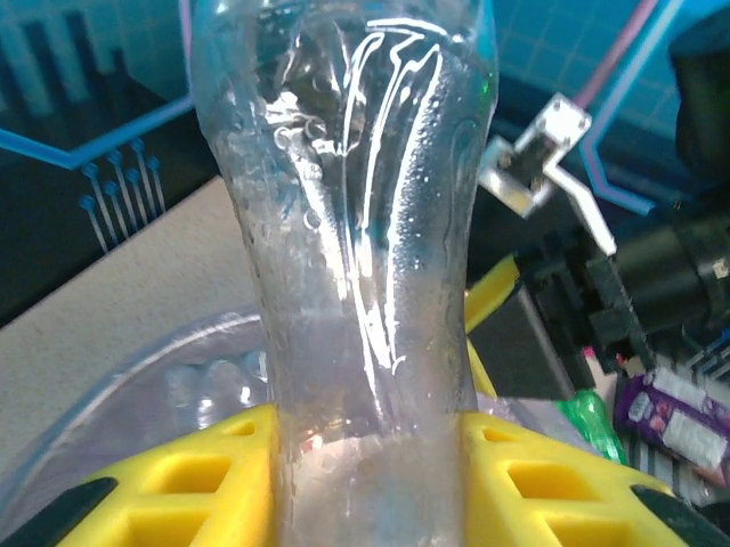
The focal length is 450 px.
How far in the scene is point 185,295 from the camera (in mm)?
590

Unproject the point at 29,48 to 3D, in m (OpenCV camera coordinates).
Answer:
(-0.320, -0.214, 0.419)

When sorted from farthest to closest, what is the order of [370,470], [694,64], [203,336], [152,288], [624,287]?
[152,288] → [203,336] → [624,287] → [694,64] → [370,470]

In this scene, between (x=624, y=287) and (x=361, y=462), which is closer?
(x=361, y=462)

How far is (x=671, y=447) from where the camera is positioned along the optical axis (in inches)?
21.13

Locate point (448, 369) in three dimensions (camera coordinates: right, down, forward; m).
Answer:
(0.015, 0.018, 0.082)

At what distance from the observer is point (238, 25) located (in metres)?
0.074

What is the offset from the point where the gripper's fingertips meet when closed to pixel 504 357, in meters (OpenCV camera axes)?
(0.066, 0.007, 0.121)

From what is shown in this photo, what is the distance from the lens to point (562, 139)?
19.7cm

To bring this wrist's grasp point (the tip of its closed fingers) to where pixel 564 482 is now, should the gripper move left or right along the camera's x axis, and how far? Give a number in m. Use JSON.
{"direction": "right", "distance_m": 0.030}

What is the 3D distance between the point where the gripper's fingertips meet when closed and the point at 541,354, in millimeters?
140

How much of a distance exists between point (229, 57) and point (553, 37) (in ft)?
1.671

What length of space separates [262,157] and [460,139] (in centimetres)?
3.6

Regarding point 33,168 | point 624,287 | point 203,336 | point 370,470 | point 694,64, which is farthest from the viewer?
point 33,168

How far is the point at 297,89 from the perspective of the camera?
74mm

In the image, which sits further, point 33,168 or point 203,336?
point 33,168

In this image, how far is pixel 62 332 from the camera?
0.524 m

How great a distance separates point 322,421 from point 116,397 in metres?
0.178

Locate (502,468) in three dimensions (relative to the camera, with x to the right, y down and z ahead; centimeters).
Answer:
(2.1, 3.0, 6.7)

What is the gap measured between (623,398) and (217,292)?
567 mm

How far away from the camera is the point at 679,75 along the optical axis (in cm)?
17.7

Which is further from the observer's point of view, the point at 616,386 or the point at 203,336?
the point at 616,386

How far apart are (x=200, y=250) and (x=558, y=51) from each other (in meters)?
0.526

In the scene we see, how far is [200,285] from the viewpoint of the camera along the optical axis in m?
0.605

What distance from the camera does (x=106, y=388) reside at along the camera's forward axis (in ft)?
0.683

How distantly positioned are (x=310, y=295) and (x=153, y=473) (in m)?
0.036

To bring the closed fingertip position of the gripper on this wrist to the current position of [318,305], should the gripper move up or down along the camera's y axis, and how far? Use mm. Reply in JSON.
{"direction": "up", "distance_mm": 29}
